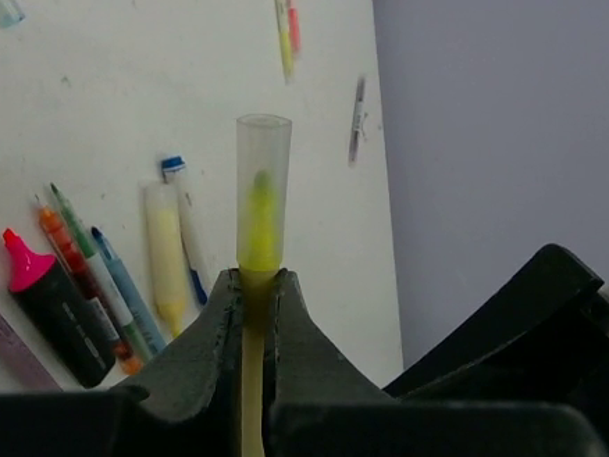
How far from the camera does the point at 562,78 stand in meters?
0.758

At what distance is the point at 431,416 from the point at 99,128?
32.5cm

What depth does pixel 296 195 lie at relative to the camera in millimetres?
548

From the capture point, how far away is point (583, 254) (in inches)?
29.41

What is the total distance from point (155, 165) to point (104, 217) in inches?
2.25

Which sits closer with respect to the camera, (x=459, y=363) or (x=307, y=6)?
(x=459, y=363)

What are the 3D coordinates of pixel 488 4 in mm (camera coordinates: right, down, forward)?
(281, -341, 803)

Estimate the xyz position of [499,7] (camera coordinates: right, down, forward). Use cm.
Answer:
(29.5, -33.4, 79.6)

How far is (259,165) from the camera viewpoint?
0.129 m

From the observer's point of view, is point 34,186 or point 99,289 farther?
point 99,289

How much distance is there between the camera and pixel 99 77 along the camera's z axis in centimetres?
32.4

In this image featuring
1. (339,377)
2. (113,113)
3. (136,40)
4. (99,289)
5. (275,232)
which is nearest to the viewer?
(339,377)

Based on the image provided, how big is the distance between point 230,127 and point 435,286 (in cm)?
49.9

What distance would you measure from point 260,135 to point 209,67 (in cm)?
32.9

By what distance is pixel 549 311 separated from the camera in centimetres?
17.9

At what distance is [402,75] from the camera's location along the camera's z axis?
86.2 centimetres

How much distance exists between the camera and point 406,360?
85.5cm

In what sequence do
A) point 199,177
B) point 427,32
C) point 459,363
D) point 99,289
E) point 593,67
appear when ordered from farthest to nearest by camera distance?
point 427,32 > point 593,67 > point 199,177 > point 99,289 > point 459,363

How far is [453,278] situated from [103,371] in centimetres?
62.2

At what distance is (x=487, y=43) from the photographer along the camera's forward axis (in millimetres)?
803

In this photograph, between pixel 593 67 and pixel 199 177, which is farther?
pixel 593 67

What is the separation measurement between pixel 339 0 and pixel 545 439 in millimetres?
741

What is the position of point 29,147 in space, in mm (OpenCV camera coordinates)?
(-144, -42, 279)
